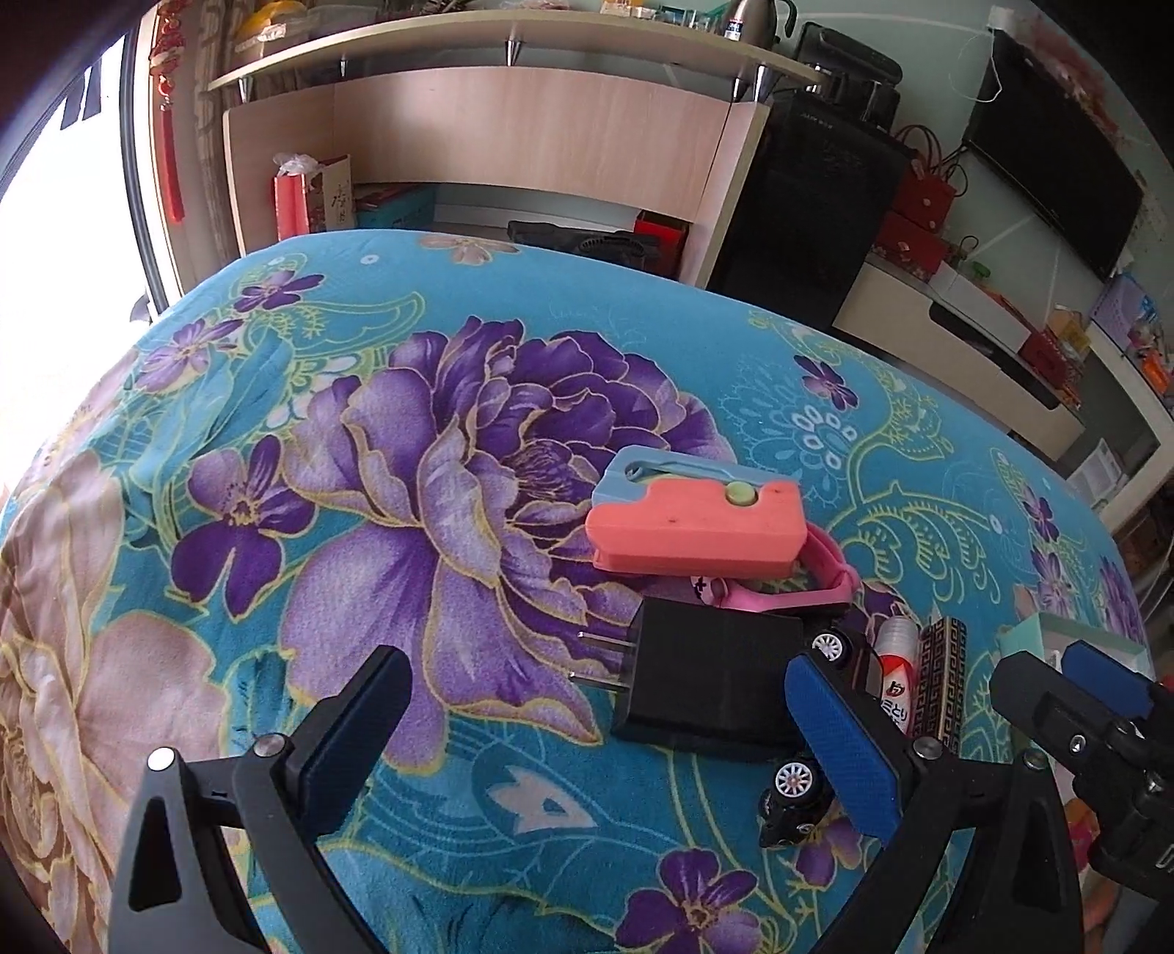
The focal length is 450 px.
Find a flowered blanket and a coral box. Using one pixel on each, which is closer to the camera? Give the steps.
Flowered blanket: pixel (382, 456), depth ≈ 15.9 cm
Coral box: pixel (694, 529), depth ≈ 13.3 cm
Depths: 13.3 < 15.9
Closer to the camera: coral box
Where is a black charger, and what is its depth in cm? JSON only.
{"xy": [708, 682], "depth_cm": 11.0}
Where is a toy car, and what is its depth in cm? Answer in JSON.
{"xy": [795, 792], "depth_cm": 9.0}
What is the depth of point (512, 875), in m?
0.09
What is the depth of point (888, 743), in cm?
6.6
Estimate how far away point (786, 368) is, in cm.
24.3
